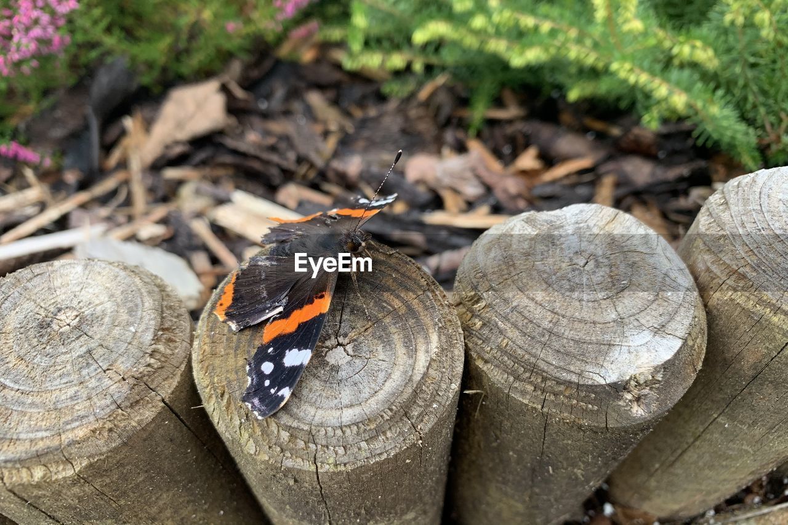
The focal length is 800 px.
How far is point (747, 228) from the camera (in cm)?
19.9
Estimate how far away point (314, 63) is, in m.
0.402
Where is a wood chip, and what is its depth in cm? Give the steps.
Pixel: (136, 162)
Opposite edges: (135, 112), (138, 218)
Span in the image = sqrt((138 - 135)^2 + (218 - 112)^2) = 106 px
True span ≈ 4.8 cm
Distance = focal length * true span / span in the image = 800 * 4.8 / 106 = 36.2 cm
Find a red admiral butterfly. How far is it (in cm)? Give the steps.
Pixel: (292, 295)
Opposite edges: (242, 399), (400, 151)
Span in the image = sqrt((400 - 242)^2 + (399 - 151)^2) = 294 px
True span ≈ 7.2 cm
Distance = focal length * true span / span in the image = 800 * 7.2 / 294 = 19.6 cm
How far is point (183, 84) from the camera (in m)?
0.380
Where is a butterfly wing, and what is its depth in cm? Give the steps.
Pixel: (287, 344)
Opposite edges: (255, 414), (325, 272)
Span in the image = sqrt((325 - 255)^2 + (414 - 272)^2) = 158 px
True span ≈ 3.7 cm
Distance = focal length * true span / span in the image = 800 * 3.7 / 158 = 18.7 cm
